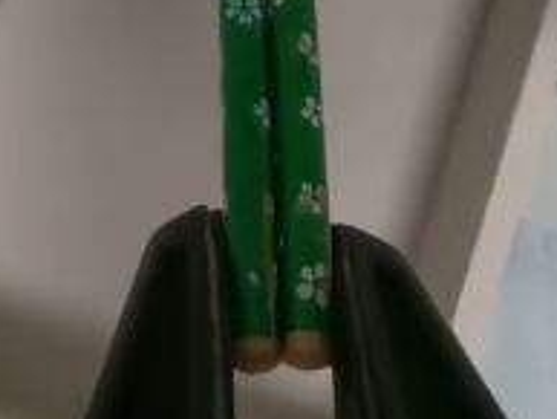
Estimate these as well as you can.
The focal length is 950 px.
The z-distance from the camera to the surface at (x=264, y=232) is 124mm.
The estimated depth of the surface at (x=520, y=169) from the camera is 552mm.
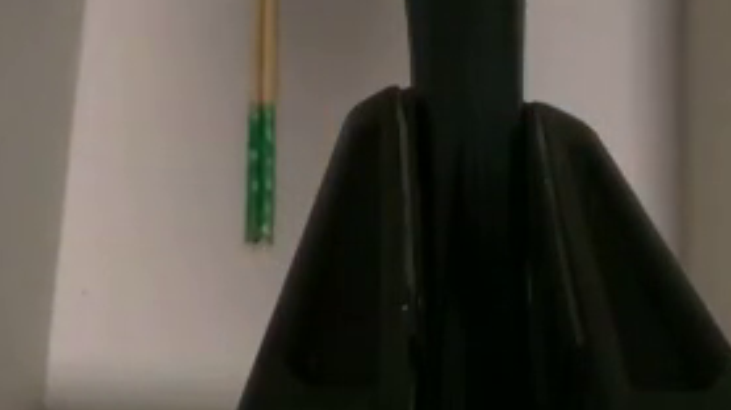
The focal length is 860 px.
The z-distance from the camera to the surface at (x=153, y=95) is 466mm.
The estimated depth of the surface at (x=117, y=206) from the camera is 461mm.
